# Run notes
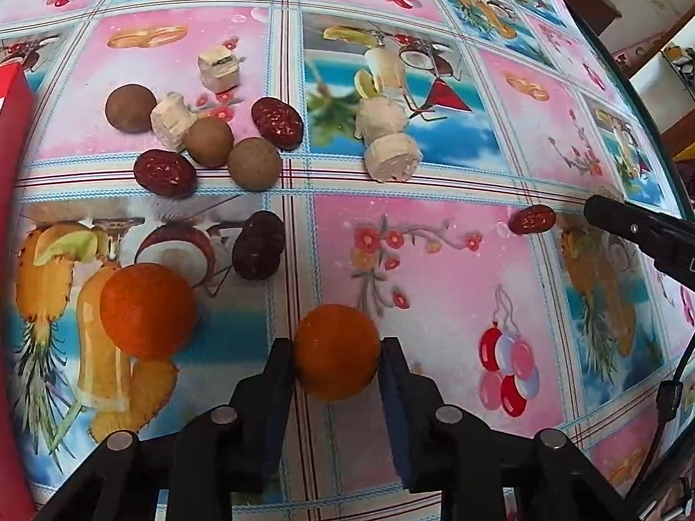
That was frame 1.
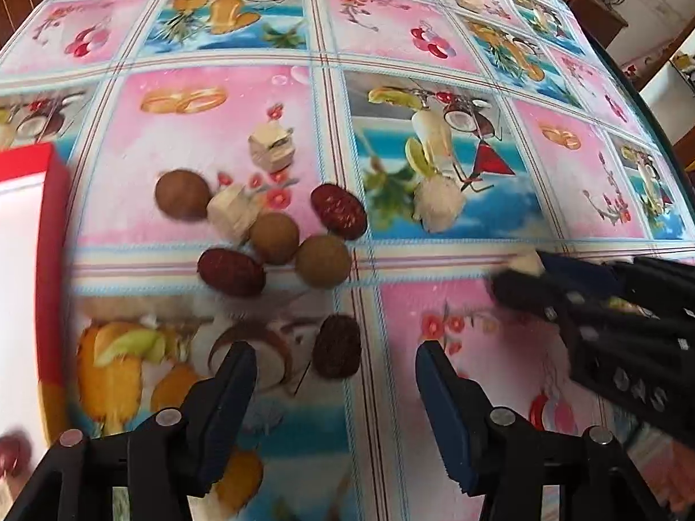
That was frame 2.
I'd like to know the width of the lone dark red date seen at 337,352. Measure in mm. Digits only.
19
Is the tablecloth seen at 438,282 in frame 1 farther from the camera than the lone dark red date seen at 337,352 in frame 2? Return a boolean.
True
